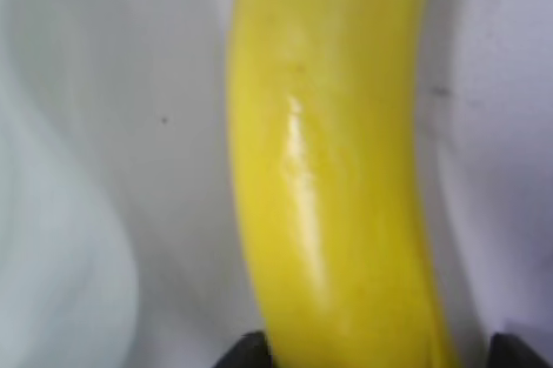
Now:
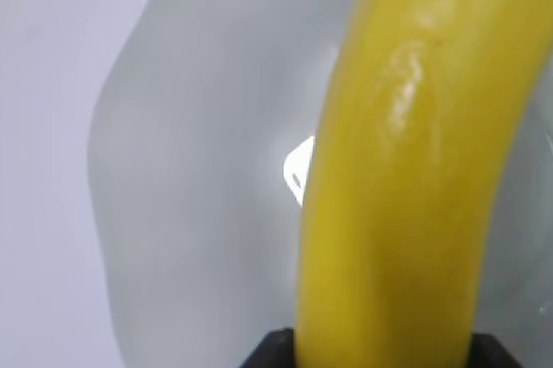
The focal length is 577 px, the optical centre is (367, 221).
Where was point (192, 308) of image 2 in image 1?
out of view
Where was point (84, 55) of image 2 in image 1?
out of view
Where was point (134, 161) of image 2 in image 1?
out of view
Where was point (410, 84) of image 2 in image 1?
moved
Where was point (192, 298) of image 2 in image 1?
out of view
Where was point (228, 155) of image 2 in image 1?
out of view
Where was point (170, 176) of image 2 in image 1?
out of view
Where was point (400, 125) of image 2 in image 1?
moved
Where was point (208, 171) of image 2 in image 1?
out of view
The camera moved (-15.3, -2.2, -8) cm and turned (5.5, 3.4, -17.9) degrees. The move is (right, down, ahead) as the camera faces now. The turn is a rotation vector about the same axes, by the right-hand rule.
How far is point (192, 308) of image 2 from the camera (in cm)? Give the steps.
In image 1: out of view, so can't triangulate
Depth ≈ 20.1 cm
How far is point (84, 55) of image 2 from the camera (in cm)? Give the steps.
In image 1: out of view, so can't triangulate
Depth ≈ 24.5 cm
